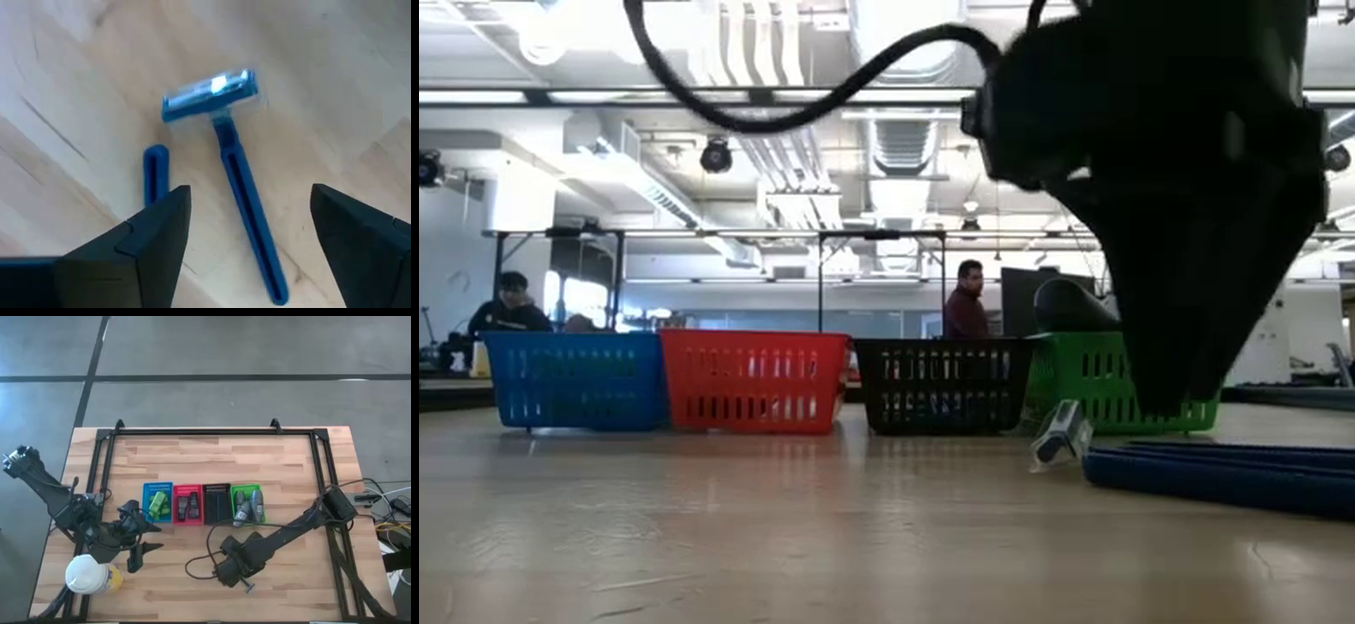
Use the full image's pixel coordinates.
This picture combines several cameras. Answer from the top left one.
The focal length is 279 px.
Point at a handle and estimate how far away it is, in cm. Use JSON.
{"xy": [155, 174], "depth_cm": 12.4}
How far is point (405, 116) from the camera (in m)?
0.130
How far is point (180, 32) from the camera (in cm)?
11.4
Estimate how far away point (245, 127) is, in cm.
12.5
